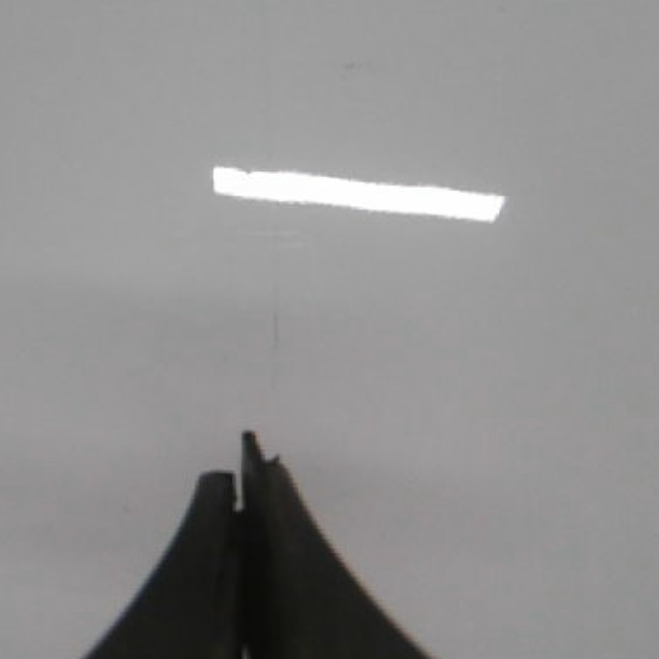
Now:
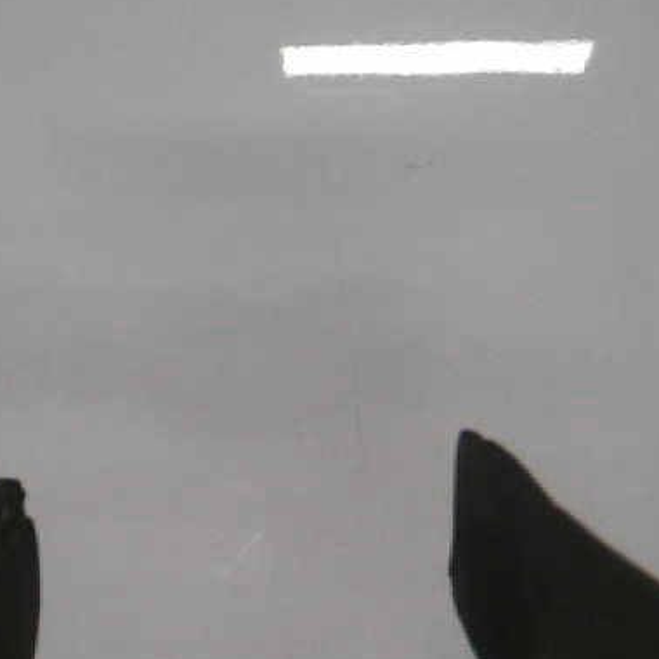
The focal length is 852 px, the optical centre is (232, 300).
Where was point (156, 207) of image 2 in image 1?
[93, 86]
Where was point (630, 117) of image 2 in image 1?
[555, 38]
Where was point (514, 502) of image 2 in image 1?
on the gripper
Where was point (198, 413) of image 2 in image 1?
[111, 309]
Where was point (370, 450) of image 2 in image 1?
[284, 360]
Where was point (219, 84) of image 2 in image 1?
out of view
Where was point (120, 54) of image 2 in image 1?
out of view
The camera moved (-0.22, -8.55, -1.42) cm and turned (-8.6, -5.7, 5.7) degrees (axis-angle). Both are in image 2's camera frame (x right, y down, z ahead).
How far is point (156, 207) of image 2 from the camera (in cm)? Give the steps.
Match in image 1: (93, 86)
Lens distortion: small
With the camera's turn undone = (93, 86) rotated by (8.6, 5.7, -5.7) degrees = (146, -41)
Shift in y = -41 - 207 = -248 px
Pixels from centre = -41 - 300 = -341 px
Depth = (focal length * move down - pixels from centre * move ahead) / shift = (852 * (-8.55) - (-341) * (-1.42)) / (-248) = (-7284.6 - 484.22) / (-248) = -7768.82 / (-248) = 31.3 cm
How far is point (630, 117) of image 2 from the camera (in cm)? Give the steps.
Match in image 1: (555, 38)
Lens distortion: small
With the camera's turn undone = (555, 38) rotated by (8.6, 5.7, -5.7) degrees = (643, -165)
Shift in y = -165 - 117 = -282 px
Pixels from centre = -165 - 300 = -465 px
Depth = (focal length * move down - pixels from centre * move ahead) / shift = (852 * (-8.55) - (-465) * (-1.42)) / (-282) = (-7284.6 - 660.3) / (-282) = -7944.9 / (-282) = 28.2 cm
